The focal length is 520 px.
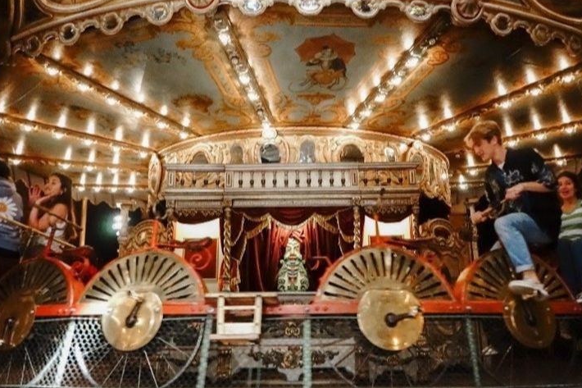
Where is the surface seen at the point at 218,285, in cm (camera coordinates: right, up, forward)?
(-140, -176, 1012)

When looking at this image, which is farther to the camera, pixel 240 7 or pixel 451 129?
pixel 451 129

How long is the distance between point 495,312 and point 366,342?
3.69ft

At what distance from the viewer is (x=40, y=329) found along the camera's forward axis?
15.1 ft

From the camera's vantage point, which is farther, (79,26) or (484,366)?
(79,26)

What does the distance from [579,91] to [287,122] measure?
549 centimetres

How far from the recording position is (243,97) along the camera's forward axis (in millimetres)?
9726

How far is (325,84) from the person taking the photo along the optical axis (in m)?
9.29

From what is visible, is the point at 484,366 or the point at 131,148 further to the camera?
the point at 131,148

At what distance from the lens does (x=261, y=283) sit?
11339 millimetres

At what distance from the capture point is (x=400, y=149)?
11414 millimetres

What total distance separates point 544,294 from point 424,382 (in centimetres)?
122

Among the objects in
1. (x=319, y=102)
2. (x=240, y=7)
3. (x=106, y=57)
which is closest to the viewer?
(x=240, y=7)

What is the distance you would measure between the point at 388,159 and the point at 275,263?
3366 mm

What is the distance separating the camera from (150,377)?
16.3ft

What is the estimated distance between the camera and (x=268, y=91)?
9588mm

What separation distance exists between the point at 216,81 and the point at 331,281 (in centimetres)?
568

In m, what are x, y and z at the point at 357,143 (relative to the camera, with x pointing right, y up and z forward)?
(1.44, 1.08, 11.22)

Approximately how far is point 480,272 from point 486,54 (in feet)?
15.3

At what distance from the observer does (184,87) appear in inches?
369

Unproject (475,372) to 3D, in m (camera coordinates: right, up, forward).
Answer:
(1.39, -1.34, 3.98)

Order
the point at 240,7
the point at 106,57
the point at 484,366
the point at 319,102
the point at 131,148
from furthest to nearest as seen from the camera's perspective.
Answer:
the point at 131,148 > the point at 319,102 > the point at 106,57 > the point at 240,7 > the point at 484,366

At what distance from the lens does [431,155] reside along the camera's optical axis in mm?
11656
